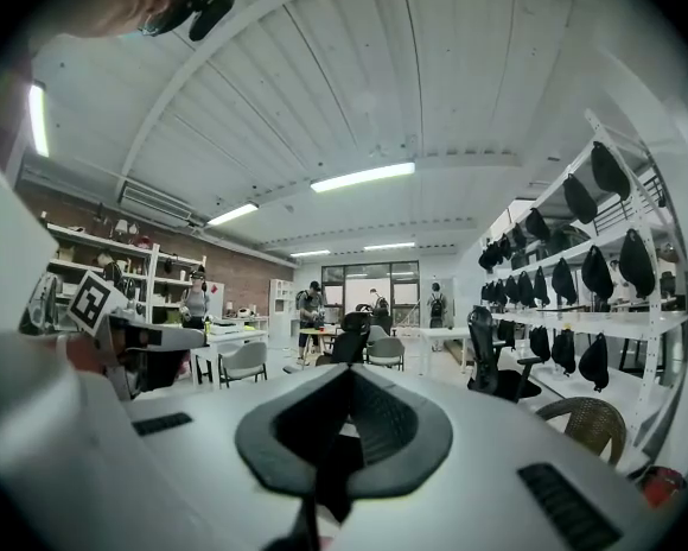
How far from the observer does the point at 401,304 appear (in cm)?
470.0

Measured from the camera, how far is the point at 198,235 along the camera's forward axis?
3.321 metres

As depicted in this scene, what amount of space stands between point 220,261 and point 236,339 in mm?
3161

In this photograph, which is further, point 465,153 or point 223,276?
point 223,276

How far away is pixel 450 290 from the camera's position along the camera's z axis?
14.126 ft

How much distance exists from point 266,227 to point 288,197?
5.856 ft

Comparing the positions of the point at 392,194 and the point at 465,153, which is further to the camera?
the point at 392,194

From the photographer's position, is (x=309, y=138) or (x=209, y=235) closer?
(x=309, y=138)

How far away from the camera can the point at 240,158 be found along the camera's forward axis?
1.865m

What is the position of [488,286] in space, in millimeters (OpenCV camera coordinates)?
(1681, 130, 1732)

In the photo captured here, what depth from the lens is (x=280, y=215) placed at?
342.1cm

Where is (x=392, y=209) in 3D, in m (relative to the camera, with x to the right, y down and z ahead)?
(0.885, -1.227, 3.137)

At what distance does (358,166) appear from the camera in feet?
6.879

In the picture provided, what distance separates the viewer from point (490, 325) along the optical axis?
3.586 feet

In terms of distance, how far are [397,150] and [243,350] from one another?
2664mm

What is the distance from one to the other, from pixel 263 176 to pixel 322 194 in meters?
0.928

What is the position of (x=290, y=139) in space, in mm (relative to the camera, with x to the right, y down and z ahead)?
(-607, -1498, 1665)

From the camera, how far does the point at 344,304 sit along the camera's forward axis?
488.7 centimetres

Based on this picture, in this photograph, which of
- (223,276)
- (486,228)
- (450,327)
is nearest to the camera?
(450,327)

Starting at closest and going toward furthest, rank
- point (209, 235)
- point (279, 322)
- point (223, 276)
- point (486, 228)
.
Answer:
point (486, 228) → point (209, 235) → point (223, 276) → point (279, 322)

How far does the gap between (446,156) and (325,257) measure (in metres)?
3.886

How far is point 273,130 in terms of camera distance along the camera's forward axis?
151.4cm

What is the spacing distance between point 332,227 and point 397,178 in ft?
6.602
